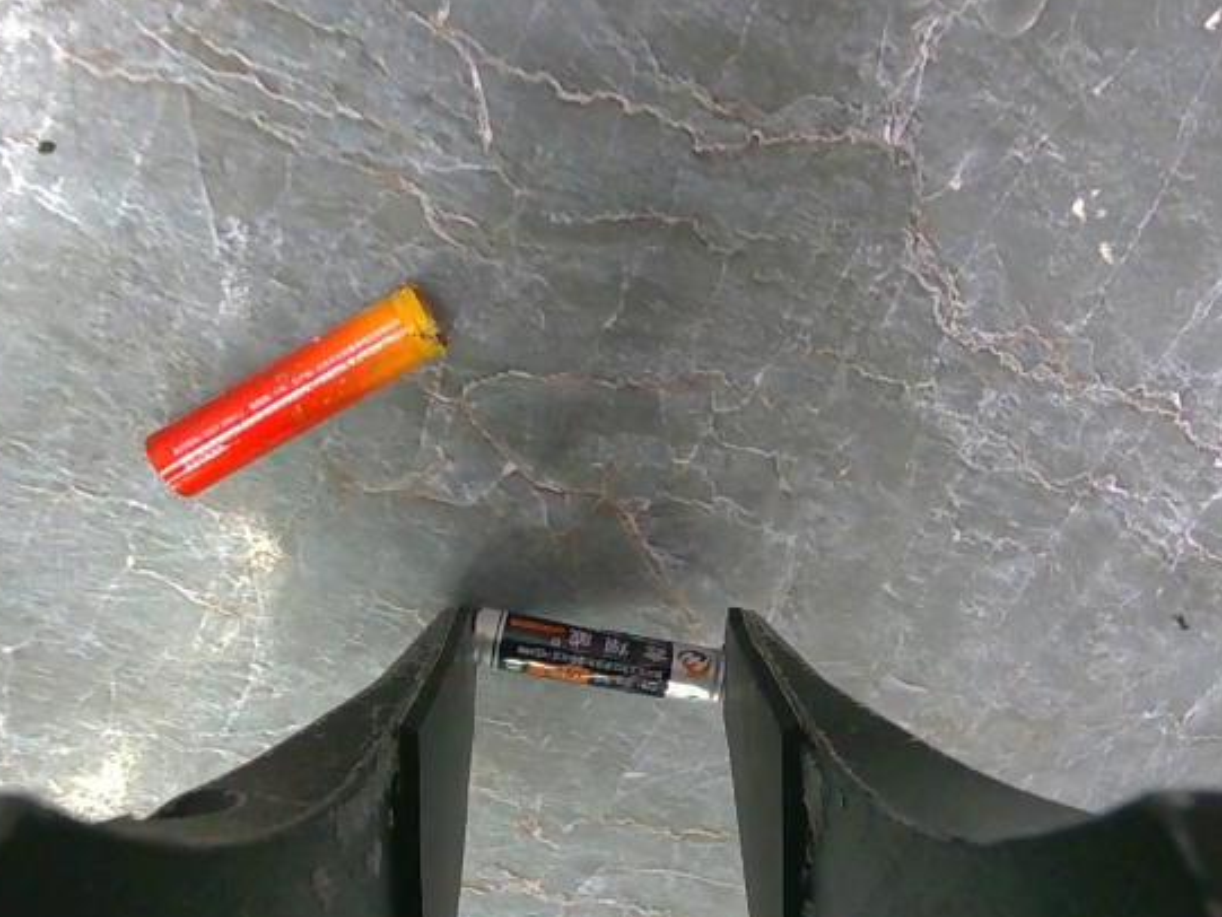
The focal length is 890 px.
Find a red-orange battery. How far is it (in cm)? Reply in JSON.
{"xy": [394, 335], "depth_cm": 11.9}
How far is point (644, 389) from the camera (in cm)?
14.2
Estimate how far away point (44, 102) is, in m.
0.106
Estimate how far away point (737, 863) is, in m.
0.198
